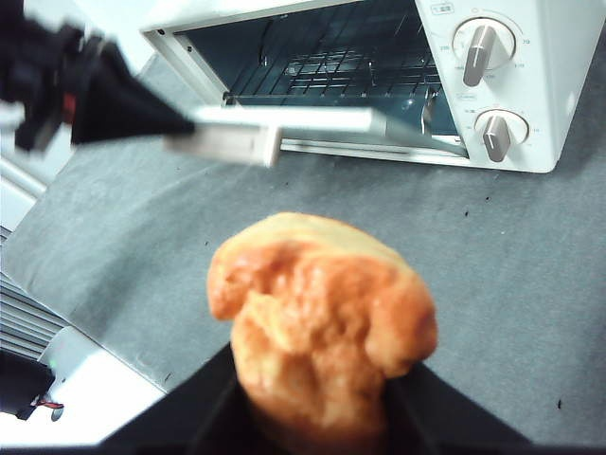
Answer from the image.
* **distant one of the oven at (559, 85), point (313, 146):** point (313, 146)
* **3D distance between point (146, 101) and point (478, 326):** 30.7 cm
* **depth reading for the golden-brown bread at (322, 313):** 7.8 cm
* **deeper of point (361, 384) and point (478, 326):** point (478, 326)
